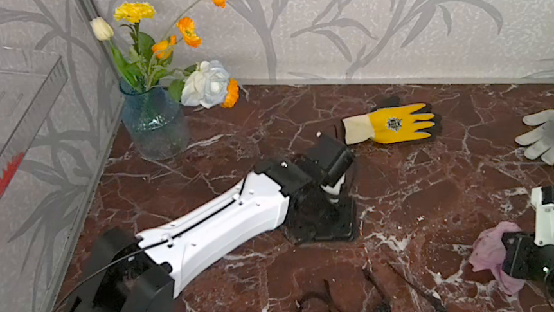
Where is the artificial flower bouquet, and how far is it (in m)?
(204, 83), 0.832 m
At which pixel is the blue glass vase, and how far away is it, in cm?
(159, 134), 102.4 cm
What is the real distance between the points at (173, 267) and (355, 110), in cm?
76.7
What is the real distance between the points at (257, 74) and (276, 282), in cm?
56.6
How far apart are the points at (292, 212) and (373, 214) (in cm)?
41.1
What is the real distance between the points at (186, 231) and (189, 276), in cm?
4.6
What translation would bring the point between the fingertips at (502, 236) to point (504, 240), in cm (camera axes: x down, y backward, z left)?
0.4, 1.4, 0.3
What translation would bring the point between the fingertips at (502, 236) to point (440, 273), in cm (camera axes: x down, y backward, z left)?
9.7, -10.8, 8.1
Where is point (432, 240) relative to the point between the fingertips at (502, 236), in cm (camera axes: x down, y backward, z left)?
4.6, -15.3, 8.7
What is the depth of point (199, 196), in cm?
101.6
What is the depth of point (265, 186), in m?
0.585
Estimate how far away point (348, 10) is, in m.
1.117
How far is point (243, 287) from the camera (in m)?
0.893
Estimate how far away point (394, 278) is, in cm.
90.3
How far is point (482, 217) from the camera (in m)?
0.990
